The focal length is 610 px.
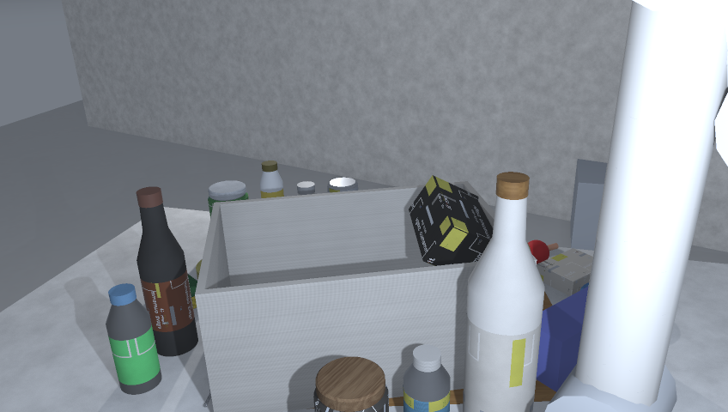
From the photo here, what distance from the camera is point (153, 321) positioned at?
811 mm

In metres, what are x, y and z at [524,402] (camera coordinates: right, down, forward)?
(0.168, 0.206, 0.635)

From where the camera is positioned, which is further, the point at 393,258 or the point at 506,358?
the point at 393,258

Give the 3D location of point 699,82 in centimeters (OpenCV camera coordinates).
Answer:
(21.6, -7.9, 39.2)

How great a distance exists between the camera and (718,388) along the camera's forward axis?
2.412 feet

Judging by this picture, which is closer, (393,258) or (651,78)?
(651,78)

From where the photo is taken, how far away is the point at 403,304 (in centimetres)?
68.7

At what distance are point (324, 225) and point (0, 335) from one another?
50.0cm

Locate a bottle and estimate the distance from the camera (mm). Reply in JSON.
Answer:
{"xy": [132, 342], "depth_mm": 730}

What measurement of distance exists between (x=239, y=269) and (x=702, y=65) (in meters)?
0.691

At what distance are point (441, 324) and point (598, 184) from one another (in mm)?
2296

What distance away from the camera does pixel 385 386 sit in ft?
1.969

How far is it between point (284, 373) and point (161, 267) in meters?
0.216

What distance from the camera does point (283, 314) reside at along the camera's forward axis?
0.669m

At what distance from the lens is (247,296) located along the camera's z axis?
654 millimetres

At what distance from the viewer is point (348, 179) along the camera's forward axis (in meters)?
1.057

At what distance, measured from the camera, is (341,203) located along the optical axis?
902mm

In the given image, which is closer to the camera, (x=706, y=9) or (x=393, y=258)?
(x=706, y=9)
